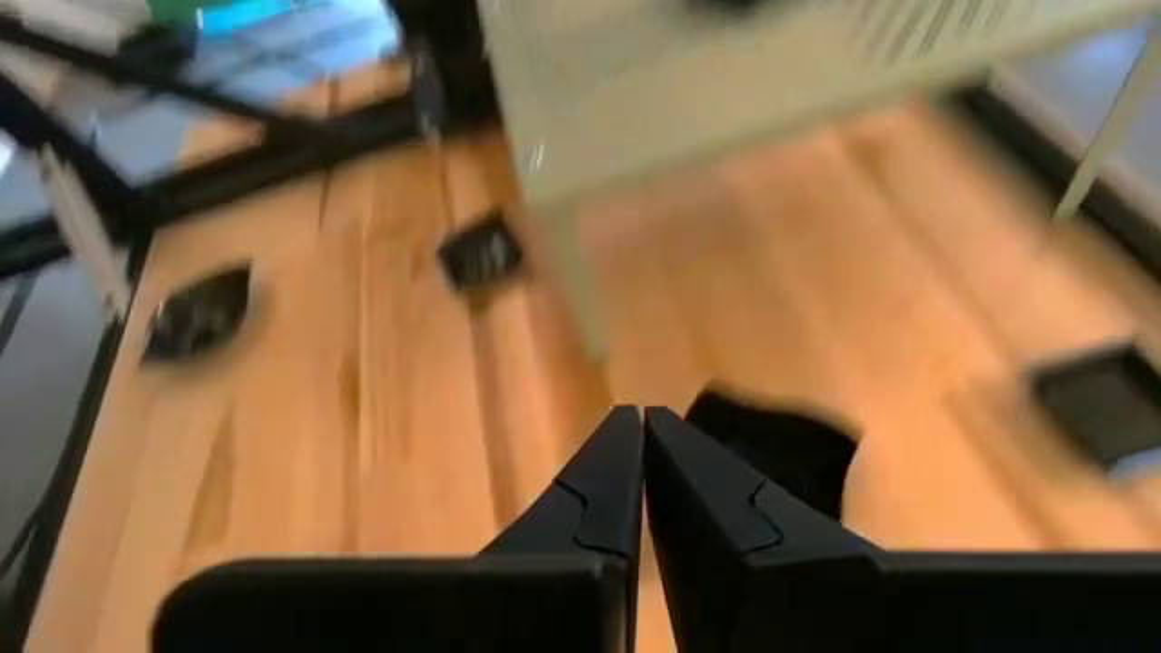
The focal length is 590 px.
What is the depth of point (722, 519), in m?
0.064
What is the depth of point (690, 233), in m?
0.437
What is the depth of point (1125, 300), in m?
0.336
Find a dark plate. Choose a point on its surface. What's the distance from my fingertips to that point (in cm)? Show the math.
Where the fingertips would meet: pixel (649, 427), depth ~ 10.9 cm
Dark plate: pixel (780, 445), depth ~ 31.1 cm
Forward = object depth - fingertip depth = 31.1 - 10.9 = 20.2 cm
Right of the fingertips ~ 8.9 cm
Down from the fingertips ~ 4.4 cm
Distance = sqrt(forward**2 + right**2 + down**2) = sqrt(20.2**2 + 8.9**2 + 4.4**2) = 22.5 cm
